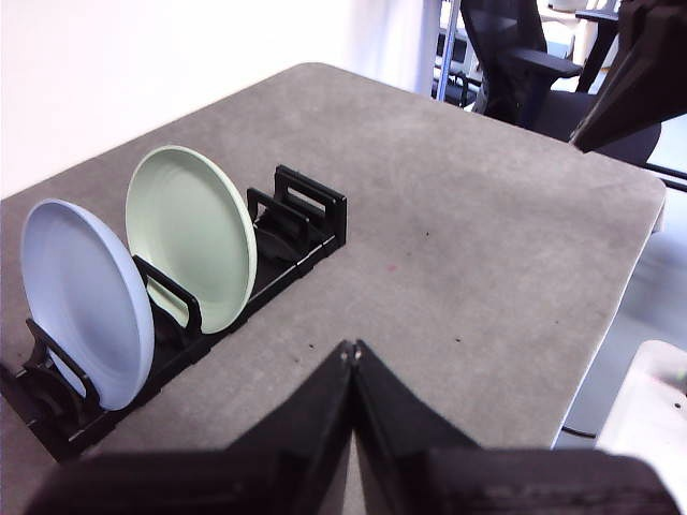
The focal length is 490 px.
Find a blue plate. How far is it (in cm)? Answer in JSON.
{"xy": [84, 300], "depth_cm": 48.3}
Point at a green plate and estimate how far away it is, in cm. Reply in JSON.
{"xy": [193, 236], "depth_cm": 53.5}
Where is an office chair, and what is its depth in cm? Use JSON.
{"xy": [526, 64], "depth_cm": 133.6}
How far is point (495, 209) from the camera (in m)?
0.72
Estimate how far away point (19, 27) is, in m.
0.63
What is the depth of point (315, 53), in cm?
112.3
